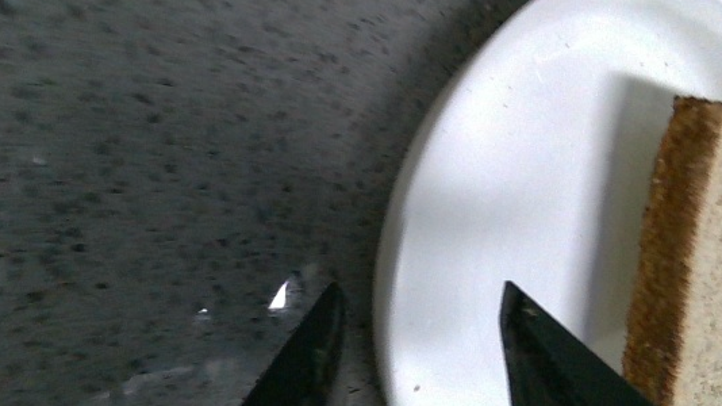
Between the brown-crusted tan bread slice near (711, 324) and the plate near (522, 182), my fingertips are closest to the plate.
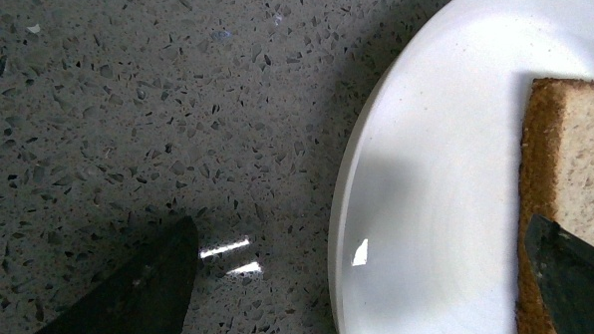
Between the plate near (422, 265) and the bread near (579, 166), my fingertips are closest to the plate.
